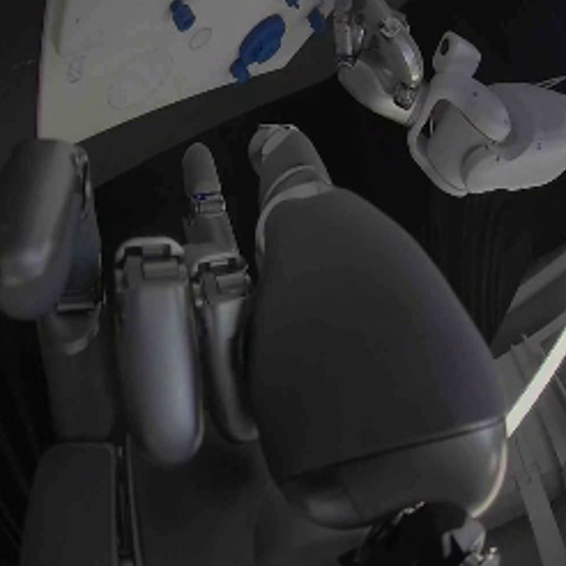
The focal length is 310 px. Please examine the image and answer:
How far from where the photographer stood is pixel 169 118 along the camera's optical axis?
38.0 cm

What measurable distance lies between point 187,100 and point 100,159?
0.13 m

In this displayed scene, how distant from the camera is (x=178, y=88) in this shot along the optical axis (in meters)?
0.30

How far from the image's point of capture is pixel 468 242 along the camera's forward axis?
122.8 cm

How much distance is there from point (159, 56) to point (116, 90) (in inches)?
1.78

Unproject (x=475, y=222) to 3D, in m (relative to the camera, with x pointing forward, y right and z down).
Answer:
(1.215, 0.854, -0.188)

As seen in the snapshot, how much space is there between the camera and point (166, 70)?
252 millimetres

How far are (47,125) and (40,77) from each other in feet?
0.16

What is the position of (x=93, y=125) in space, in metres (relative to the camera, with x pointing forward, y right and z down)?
(0.239, -0.177, -0.110)

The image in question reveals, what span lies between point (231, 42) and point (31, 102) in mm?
213

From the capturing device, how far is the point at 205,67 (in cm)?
30.7

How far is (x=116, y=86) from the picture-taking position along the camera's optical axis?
21.3cm

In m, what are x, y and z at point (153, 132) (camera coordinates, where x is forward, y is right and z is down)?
(0.376, -0.177, -0.158)

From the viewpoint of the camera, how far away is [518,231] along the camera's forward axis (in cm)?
130.7

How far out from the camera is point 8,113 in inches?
5.85

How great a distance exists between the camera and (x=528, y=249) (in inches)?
53.61

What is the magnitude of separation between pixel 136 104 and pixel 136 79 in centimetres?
4.3
